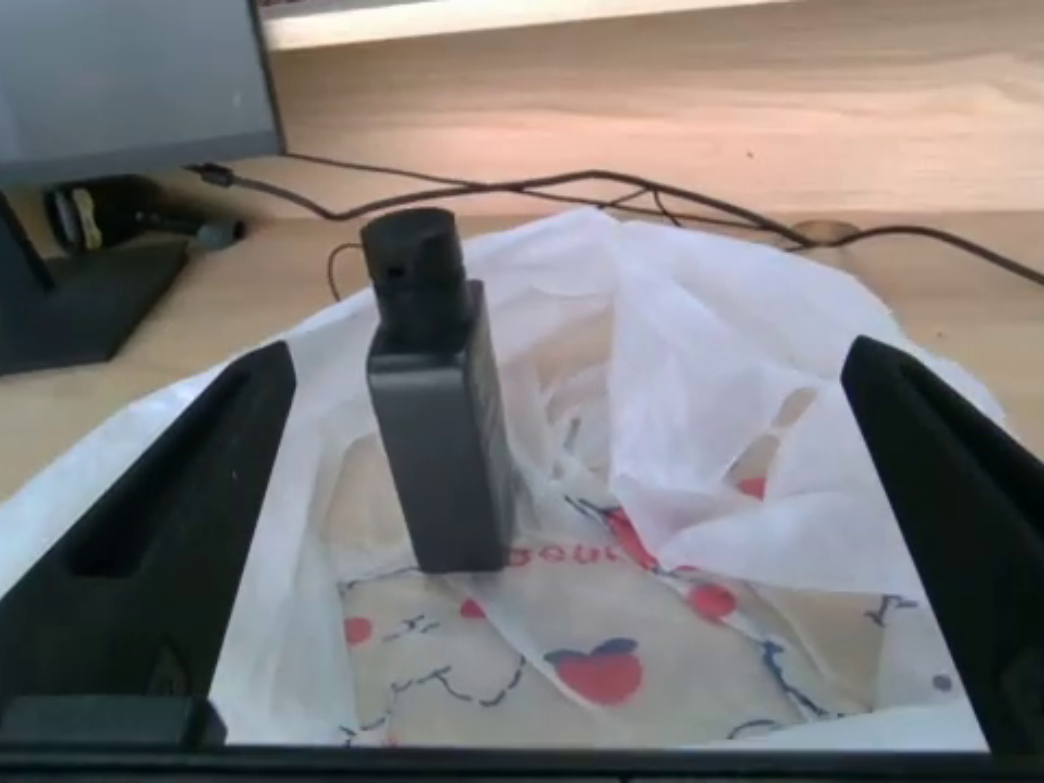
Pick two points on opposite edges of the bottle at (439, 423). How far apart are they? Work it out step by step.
True size ≈ 13.9 cm
Opposite edges: (405, 209), (463, 570)
Apparent size = √((463 - 405)² + (570 - 209)²) = 366 px
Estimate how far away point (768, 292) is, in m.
0.29
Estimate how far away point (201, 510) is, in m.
0.09
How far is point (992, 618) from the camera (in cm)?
8.2
